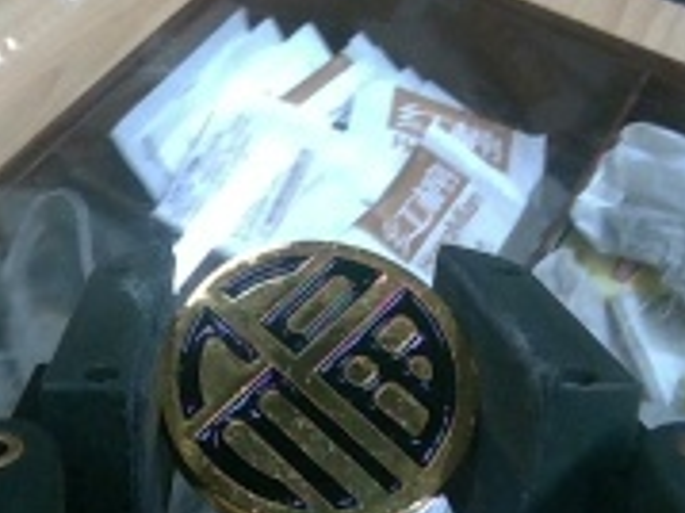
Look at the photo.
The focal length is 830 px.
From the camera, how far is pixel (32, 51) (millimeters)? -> about 329 mm
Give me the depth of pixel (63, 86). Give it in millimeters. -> about 319 mm
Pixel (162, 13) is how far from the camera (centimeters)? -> about 34.8 cm
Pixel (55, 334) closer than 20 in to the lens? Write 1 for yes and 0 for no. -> 1
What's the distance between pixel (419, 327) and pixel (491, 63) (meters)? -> about 0.217 m
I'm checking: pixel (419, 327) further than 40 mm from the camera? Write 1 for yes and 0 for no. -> 1
